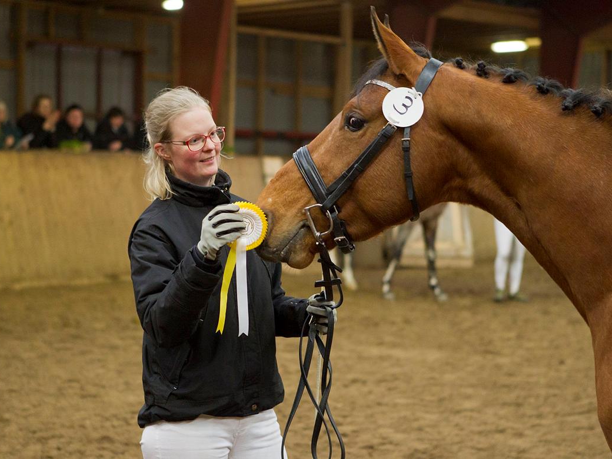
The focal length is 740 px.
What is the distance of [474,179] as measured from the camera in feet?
7.54

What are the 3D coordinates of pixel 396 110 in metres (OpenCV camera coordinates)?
(0.27, -0.36, 2.20)

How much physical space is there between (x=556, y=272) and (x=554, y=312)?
310 inches

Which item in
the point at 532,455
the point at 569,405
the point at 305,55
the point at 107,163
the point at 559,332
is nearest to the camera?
the point at 532,455

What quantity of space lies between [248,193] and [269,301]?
377 inches

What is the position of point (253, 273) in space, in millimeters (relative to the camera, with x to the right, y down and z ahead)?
(-186, 157, 2592)

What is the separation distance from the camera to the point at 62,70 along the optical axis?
1624 centimetres

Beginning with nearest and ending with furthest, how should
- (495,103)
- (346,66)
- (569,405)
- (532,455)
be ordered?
(495,103), (532,455), (569,405), (346,66)

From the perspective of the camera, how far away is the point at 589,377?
6366mm

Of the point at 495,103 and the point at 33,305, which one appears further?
the point at 33,305

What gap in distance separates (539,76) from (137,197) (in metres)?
9.08

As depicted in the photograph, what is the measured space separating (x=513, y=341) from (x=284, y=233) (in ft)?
20.3

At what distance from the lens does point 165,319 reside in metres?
2.21

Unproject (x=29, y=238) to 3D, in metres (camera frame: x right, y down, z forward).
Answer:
(-3.64, 0.11, 9.65)

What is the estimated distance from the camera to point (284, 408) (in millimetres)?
5424

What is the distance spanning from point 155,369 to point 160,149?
75cm

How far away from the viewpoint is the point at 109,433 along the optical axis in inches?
184

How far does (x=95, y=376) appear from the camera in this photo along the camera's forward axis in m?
6.05

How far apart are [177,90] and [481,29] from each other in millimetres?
17898

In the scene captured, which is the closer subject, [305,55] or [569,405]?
[569,405]

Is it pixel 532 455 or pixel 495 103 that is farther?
pixel 532 455

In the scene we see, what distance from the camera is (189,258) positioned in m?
2.17

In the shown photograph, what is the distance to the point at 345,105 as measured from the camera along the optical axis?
7.57ft
